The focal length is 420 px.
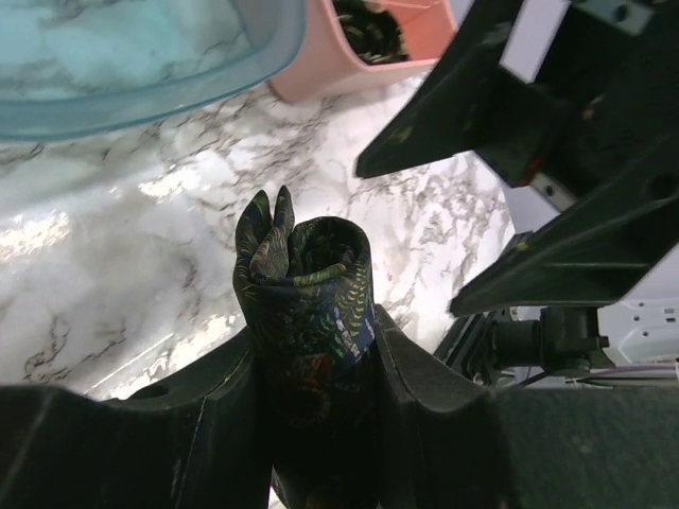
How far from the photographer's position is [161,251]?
248 mm

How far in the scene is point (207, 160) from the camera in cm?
28.2

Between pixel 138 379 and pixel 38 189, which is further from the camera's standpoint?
pixel 138 379

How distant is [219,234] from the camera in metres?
0.280

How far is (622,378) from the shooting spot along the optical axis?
0.458 m

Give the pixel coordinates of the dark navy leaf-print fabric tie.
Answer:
(306, 286)

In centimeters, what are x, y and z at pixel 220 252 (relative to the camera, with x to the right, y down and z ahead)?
(-8.2, -0.4, 27.8)

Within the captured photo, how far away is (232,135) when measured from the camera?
302 millimetres

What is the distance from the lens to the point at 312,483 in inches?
4.22

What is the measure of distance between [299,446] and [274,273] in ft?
0.146

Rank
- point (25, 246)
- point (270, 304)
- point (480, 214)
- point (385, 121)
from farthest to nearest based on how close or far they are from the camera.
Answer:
point (480, 214) > point (385, 121) > point (25, 246) > point (270, 304)

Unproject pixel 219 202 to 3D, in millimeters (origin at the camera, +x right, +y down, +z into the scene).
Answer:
(-84, -39, 284)

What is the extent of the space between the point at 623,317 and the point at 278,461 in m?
0.475

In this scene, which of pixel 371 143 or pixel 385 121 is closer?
pixel 371 143

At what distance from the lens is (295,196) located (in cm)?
34.1

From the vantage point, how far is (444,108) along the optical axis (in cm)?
20.9

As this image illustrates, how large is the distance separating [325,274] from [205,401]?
0.126 feet

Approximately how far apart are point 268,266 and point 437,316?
407mm
